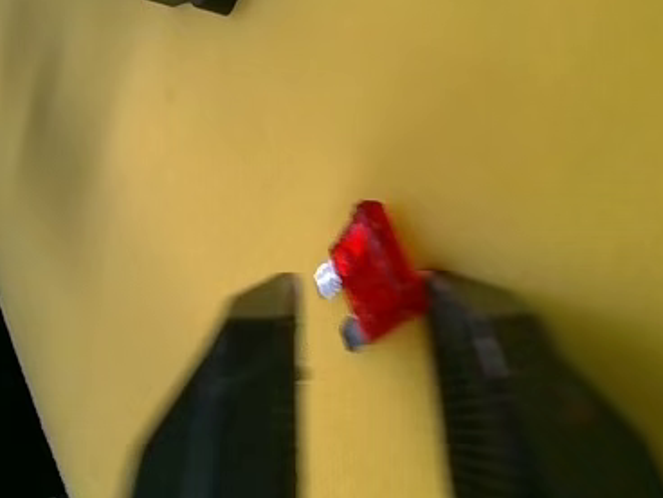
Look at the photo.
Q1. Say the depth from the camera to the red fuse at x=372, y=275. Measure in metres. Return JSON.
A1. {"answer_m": 0.104}

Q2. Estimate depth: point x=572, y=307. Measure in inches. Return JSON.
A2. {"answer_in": 3.3}

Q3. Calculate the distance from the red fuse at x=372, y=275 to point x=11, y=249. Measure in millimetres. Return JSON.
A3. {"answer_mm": 195}

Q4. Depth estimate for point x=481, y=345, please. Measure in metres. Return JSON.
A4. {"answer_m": 0.081}

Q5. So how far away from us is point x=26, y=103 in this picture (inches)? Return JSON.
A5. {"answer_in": 9.6}

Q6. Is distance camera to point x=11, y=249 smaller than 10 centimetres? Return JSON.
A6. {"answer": false}

